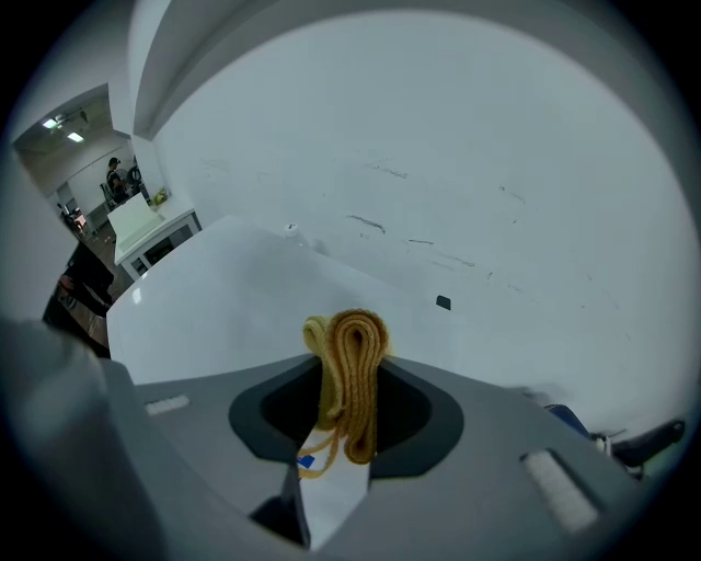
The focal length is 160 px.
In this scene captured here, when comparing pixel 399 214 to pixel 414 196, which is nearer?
pixel 414 196

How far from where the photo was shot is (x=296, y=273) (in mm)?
188

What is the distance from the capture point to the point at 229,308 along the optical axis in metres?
0.149

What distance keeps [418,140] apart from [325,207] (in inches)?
8.17

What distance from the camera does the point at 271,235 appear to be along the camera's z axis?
0.238 m

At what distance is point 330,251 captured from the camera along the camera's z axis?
0.393m

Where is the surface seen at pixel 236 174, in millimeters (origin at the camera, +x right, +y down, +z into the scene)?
(-346, -309, 395)

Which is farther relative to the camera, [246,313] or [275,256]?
[275,256]

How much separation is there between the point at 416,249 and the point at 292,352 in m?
0.252

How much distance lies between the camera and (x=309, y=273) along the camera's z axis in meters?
0.190

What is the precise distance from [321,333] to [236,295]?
5.08 inches

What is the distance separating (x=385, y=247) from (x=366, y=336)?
0.250 m

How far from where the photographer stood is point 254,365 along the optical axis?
116 millimetres

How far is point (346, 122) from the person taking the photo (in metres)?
0.202

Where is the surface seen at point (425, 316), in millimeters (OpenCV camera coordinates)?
(77, 41, 160)

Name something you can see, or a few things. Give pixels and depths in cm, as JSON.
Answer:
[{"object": "cloth", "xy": [354, 361], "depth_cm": 8.0}]

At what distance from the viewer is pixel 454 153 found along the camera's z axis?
0.167m

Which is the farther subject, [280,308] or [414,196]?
[414,196]
